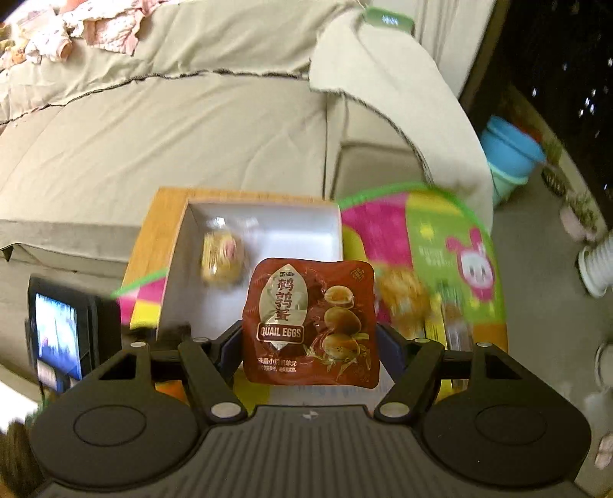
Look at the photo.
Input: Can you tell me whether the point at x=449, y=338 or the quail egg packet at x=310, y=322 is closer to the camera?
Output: the quail egg packet at x=310, y=322
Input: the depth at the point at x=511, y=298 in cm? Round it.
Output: roughly 94 cm
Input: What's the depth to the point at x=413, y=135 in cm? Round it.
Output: roughly 36 cm
